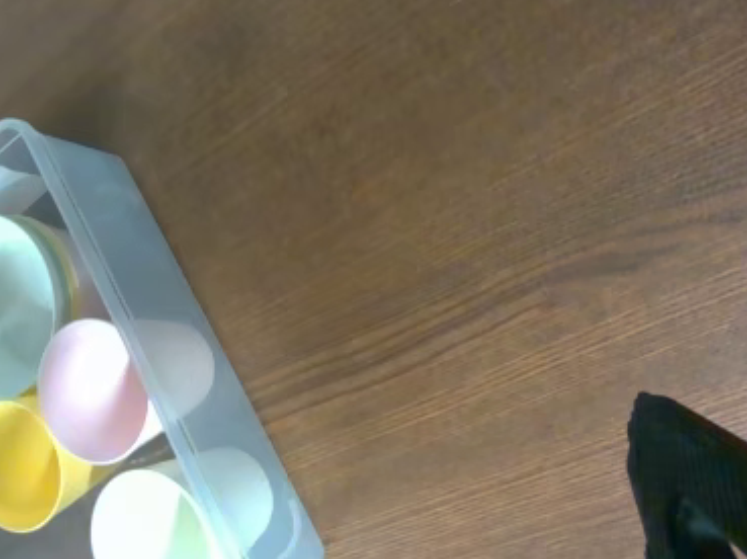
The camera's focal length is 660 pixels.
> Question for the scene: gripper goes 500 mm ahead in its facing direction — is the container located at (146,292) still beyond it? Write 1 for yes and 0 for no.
0
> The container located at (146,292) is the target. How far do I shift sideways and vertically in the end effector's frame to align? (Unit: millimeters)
80 mm left, then 139 mm down.
